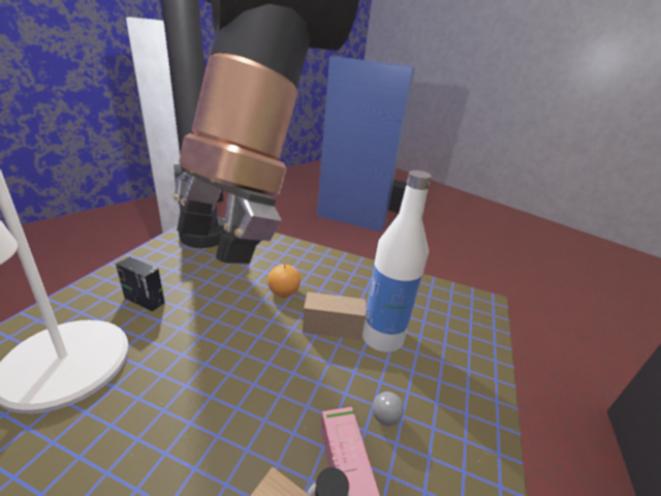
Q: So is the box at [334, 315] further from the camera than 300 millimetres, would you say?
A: yes
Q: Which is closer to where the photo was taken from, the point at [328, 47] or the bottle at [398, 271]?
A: the point at [328, 47]
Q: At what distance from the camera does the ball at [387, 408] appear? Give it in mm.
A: ~460 millimetres
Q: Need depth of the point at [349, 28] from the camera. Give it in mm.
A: ~265 millimetres
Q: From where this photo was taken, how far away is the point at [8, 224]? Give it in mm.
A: ~425 millimetres
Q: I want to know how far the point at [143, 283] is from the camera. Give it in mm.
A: ~597 millimetres
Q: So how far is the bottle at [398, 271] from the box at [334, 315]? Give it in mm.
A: ~145 millimetres
